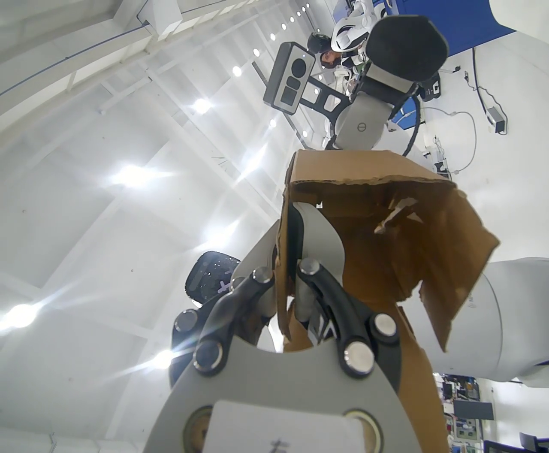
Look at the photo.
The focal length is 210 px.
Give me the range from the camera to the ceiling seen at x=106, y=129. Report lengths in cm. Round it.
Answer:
It's about 293 cm away.
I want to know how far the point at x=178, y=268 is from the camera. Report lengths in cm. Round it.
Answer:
Close to 342 cm.
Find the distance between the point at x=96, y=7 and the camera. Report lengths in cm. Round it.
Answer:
Approximately 263 cm.
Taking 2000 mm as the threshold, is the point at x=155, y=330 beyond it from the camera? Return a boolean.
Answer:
True
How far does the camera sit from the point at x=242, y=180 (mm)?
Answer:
It's about 4360 mm away.
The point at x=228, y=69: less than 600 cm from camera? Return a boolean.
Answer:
True
